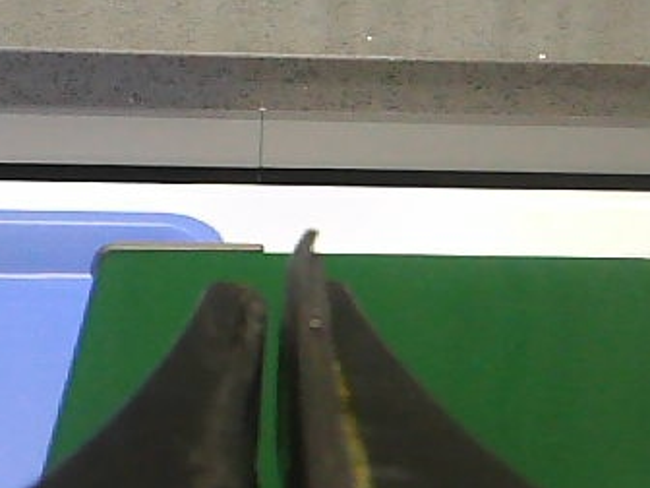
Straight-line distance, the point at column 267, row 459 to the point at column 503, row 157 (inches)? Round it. Around 17 in, point to point.
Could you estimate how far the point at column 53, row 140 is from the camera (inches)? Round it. It's about 24 in away.
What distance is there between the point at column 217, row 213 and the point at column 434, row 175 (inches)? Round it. roughly 6 in
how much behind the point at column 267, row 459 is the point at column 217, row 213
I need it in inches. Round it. My estimate is 14 in.
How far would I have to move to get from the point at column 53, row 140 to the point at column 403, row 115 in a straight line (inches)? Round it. ~9 in
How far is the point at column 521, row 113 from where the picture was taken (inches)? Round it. Somewhere near 24 in.
